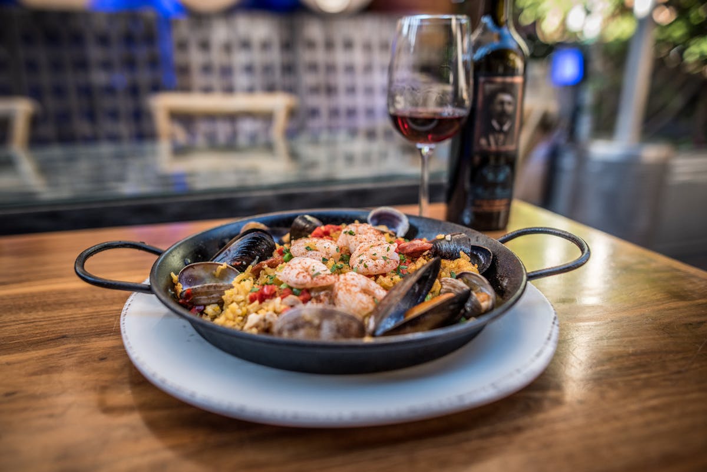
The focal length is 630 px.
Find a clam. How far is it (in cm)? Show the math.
Location: (318, 324)
Endpoints: (275, 322), (363, 326)
Apparent size = sqrt((363 - 275)**2 + (326 - 322)**2) = 88 px
Physical size ~ 5.3 cm
Distance = focal length * physical size / apparent size = 630 * 5.3 / 88 = 37.9 cm
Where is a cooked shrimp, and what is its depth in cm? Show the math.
Location: (305, 273)
Endpoints: (276, 271), (336, 276)
Apparent size = sqrt((336 - 276)**2 + (276 - 271)**2) = 60 px
Physical size ~ 4.3 cm
Distance = focal length * physical size / apparent size = 630 * 4.3 / 60 = 45.1 cm
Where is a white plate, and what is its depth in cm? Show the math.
Location: (339, 393)
Endpoints: (138, 369), (541, 372)
Apparent size = sqrt((541 - 138)**2 + (372 - 369)**2) = 403 px
Physical size ~ 24.4 cm
Distance = focal length * physical size / apparent size = 630 * 24.4 / 403 = 38.1 cm
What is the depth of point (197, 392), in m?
0.36
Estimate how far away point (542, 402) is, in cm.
38.8
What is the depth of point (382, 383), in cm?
37.9
